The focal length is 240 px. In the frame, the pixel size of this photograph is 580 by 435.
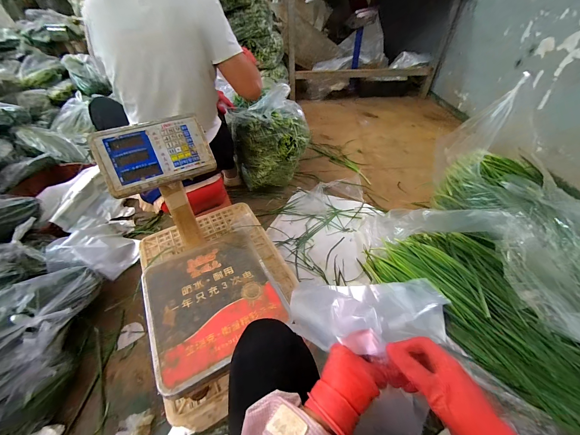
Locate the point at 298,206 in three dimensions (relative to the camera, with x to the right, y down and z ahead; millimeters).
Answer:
(39, -49, 1142)

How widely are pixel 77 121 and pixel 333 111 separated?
65.45 inches

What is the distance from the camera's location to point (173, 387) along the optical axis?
0.462 metres

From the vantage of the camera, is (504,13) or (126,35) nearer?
(126,35)

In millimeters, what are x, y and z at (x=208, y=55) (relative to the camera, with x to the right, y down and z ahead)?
(-233, -463, 698)

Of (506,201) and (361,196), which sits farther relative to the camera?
(361,196)

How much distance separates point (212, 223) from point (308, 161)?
2.548 feet

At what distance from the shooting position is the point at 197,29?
0.651m

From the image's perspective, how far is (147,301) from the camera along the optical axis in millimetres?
581

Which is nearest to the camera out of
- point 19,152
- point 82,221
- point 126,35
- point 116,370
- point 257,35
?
point 126,35

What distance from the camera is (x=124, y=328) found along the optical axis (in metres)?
0.779

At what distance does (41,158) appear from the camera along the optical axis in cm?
118.2

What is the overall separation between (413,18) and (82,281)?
102.54 inches

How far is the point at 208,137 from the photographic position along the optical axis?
2.698 ft

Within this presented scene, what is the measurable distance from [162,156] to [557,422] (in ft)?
2.758

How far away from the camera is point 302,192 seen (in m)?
1.202

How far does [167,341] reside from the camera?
521 mm

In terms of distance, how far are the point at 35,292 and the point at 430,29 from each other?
102.47 inches

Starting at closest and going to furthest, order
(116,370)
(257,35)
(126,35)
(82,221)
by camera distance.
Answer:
(126,35) → (116,370) → (82,221) → (257,35)

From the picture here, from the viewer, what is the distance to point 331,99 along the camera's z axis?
2.035 meters

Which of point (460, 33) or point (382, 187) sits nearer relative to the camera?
point (382, 187)

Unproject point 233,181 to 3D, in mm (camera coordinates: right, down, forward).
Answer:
(-297, -191, 1283)

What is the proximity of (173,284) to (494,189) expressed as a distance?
87.1 cm
